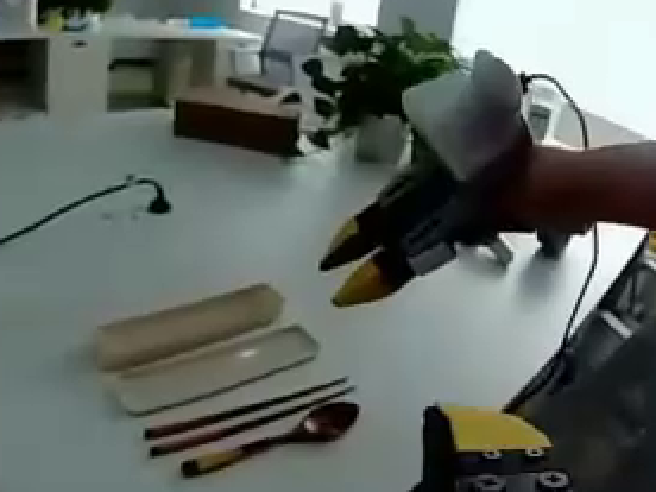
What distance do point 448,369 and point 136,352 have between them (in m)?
0.368

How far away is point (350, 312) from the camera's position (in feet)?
2.211

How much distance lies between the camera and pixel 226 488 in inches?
15.70

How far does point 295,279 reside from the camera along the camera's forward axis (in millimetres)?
721

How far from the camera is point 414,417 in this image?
20.59 inches

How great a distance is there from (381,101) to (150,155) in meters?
0.564

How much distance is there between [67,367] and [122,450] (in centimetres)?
12.5

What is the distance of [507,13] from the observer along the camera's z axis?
2510mm

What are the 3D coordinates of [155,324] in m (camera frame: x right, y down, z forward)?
(-0.191, 0.092, 0.541)

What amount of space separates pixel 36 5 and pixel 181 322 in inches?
133.73

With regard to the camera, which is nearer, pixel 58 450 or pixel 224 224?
pixel 58 450

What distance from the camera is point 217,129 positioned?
116.2 centimetres

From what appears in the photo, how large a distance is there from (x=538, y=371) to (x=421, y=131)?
457 mm

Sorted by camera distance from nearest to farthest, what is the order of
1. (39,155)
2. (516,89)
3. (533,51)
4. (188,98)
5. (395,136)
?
(516,89) → (39,155) → (188,98) → (395,136) → (533,51)

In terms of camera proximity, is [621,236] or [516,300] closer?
[516,300]

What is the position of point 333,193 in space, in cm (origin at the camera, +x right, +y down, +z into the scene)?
(1.3, -10.6, 102.6)

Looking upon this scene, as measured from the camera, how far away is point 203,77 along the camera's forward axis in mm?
3485

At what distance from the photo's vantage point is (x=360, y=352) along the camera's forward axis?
602 mm

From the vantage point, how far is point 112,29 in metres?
2.899

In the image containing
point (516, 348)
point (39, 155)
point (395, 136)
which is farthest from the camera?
point (395, 136)

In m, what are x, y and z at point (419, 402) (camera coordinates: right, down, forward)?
(0.108, 0.176, 0.545)

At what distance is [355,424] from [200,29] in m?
3.510

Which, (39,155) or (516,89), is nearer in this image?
(516,89)
